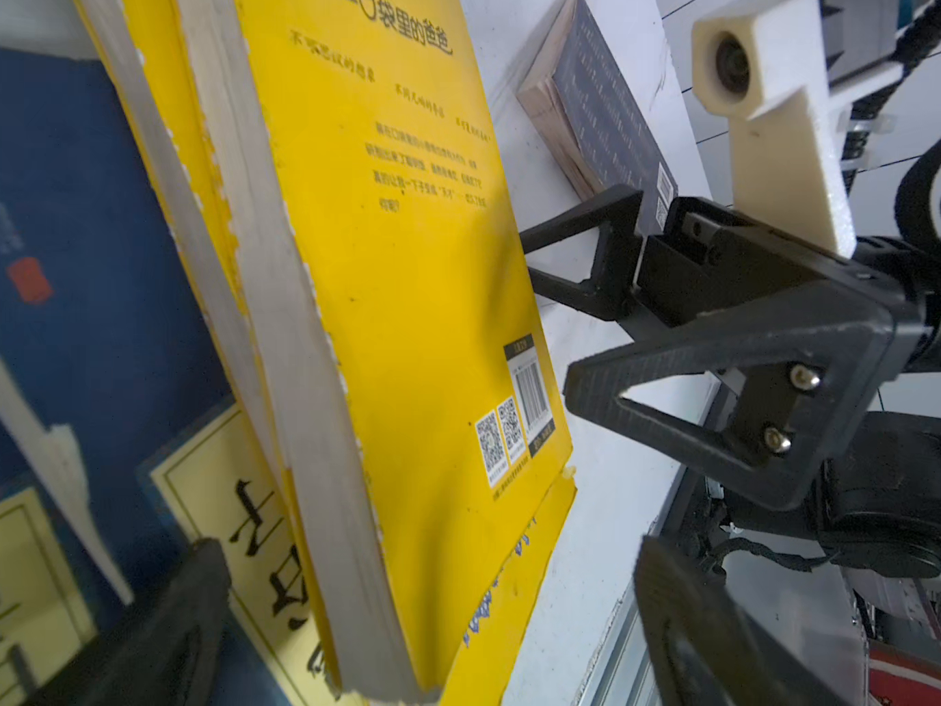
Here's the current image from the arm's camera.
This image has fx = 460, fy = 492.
(1) Straight-line distance, gripper fingertips to the book seen at (576, 97) in inches? A rough figure will do. Leave out the unit.
Solution: 11
